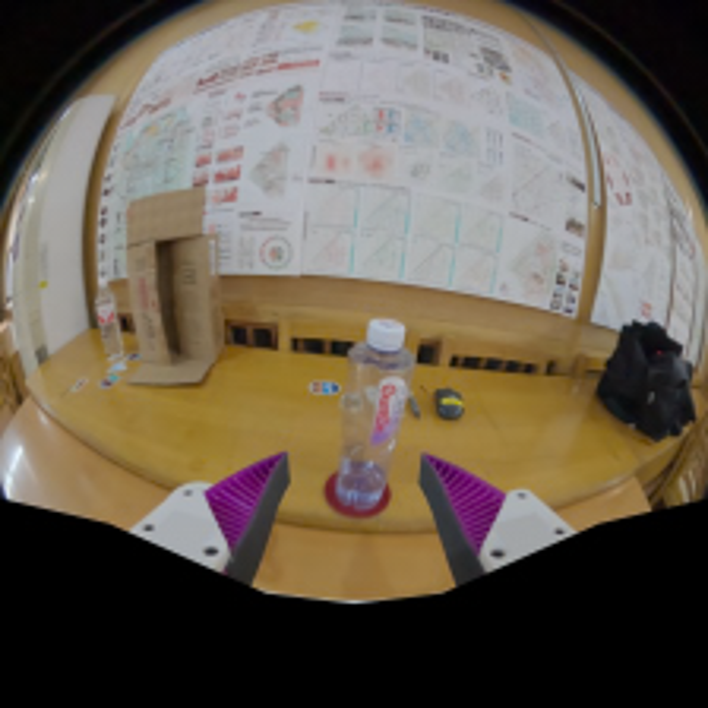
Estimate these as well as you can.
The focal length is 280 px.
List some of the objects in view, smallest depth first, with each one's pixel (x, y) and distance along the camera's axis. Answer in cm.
1. clear plastic bottle: [374, 399], 23.8 cm
2. black yellow tape measure: [450, 406], 49.5 cm
3. cardboard box: [172, 263], 50.4 cm

